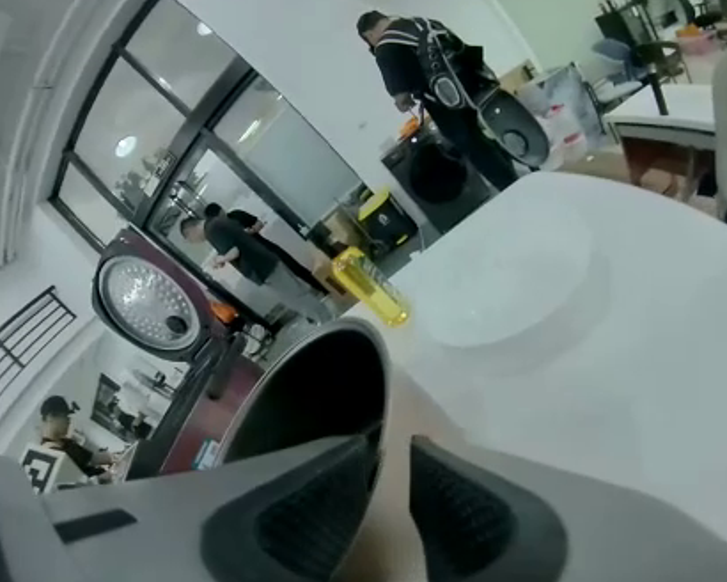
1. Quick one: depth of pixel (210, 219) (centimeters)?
213.5 centimeters.
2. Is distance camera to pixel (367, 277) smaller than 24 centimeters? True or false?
False.
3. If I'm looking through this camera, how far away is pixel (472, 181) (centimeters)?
209.8 centimeters.
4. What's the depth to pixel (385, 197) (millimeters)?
2612 millimeters.
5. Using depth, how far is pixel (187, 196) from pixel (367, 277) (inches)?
149.9 inches.
